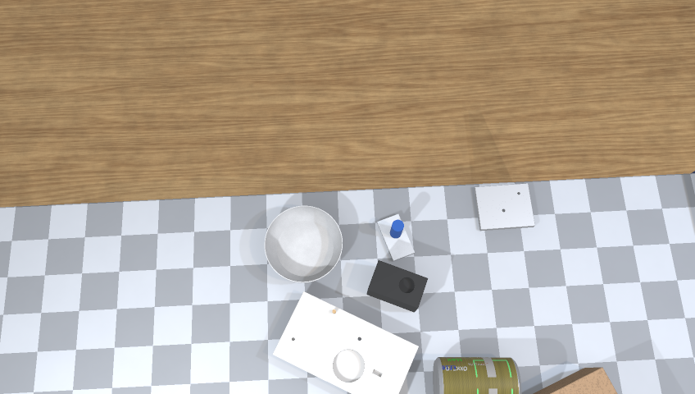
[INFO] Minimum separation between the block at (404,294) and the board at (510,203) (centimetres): 12.3
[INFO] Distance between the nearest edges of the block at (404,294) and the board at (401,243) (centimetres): 1.6
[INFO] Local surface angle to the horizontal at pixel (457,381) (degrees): 8
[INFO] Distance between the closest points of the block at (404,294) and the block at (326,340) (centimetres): 3.9
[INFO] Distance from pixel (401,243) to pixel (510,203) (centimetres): 18.4
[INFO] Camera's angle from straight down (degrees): 17
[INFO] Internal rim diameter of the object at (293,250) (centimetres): 11.5
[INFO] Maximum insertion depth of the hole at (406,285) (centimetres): 0.9
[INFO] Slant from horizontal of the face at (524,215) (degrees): 0
